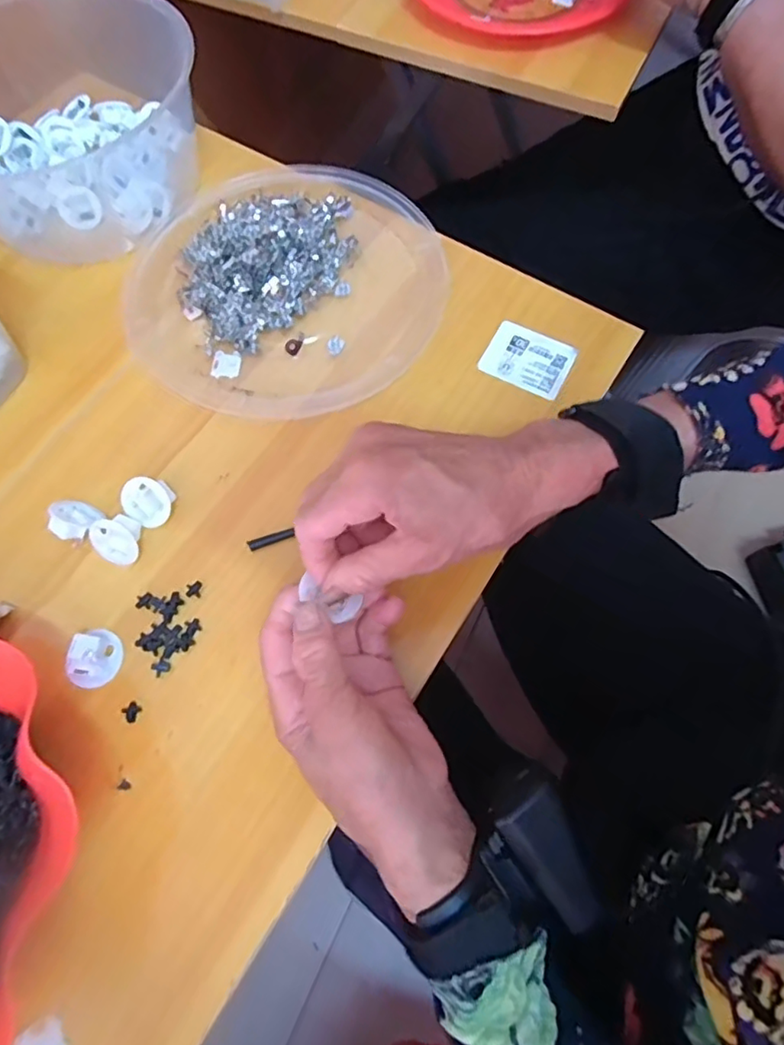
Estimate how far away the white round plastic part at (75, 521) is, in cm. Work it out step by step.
Edge pixels: (46, 515), (105, 515)
Actual size ≈ 3.8 cm
Size in the image = 105 − 46 = 59 px
Focal length ≈ 580 px
Distance from the camera = focal length × actual size / size in the image = 580 × 3.8 / 59 = 37.4 cm
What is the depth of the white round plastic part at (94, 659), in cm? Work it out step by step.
Edge pixels: (94, 629), (94, 690)
Actual size ≈ 3.5 cm
Size in the image = 690 − 629 = 61 px
Distance from the camera = focal length × actual size / size in the image = 580 × 3.5 / 61 = 33.3 cm
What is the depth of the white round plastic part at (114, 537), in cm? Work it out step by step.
Edge pixels: (87, 534), (141, 534)
Actual size ≈ 3.3 cm
Size in the image = 141 − 87 = 54 px
Distance from the camera = focal length × actual size / size in the image = 580 × 3.3 / 54 = 35.4 cm
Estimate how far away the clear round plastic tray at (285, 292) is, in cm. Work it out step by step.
Edge pixels: (124, 292), (449, 292)
Actual size ≈ 25.3 cm
Size in the image = 449 − 124 = 325 px
Distance from the camera = focal length × actual size / size in the image = 580 × 25.3 / 325 = 45.2 cm
